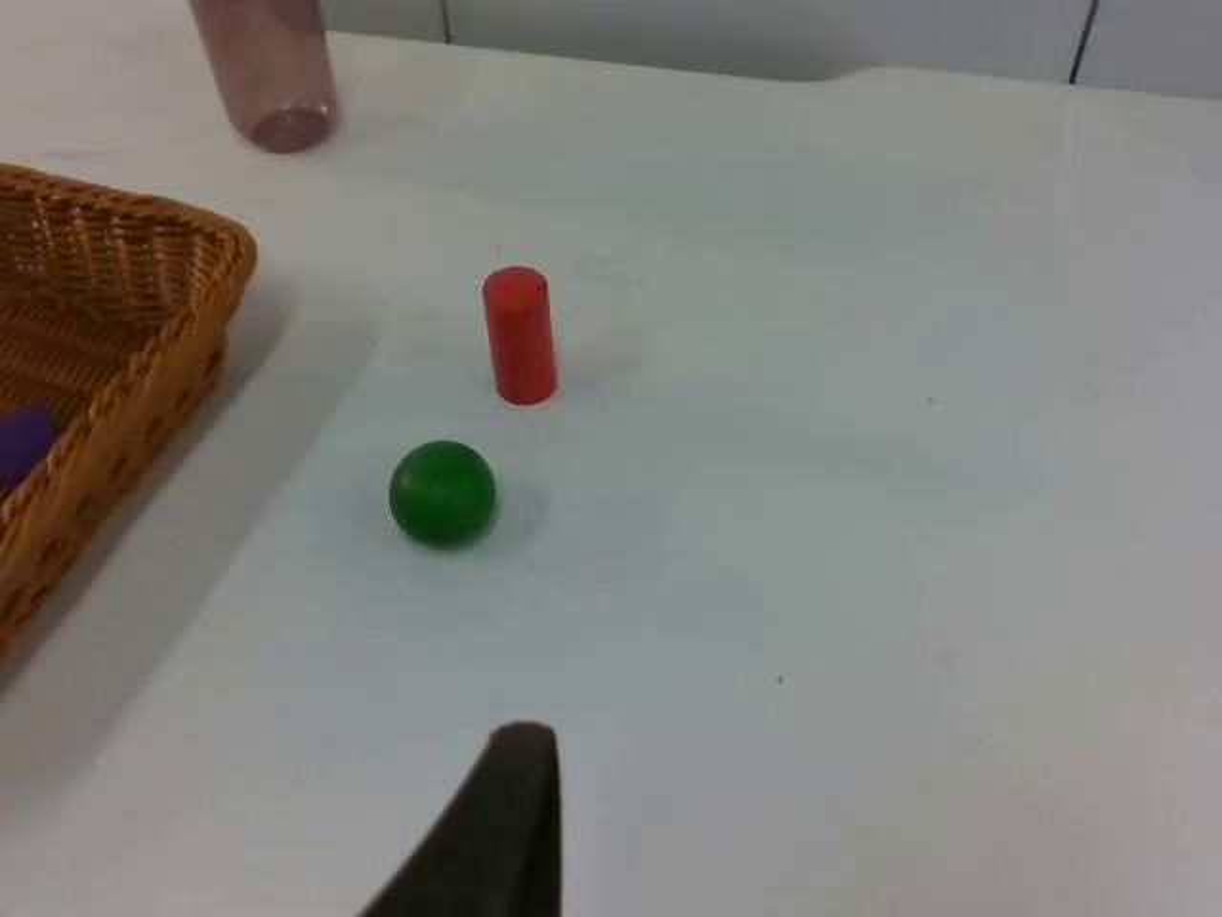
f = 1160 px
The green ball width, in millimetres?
The green ball: about 43 millimetres.
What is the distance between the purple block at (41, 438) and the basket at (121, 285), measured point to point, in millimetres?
Roughly 109 millimetres.
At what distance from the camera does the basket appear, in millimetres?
I'd say 575 millimetres.
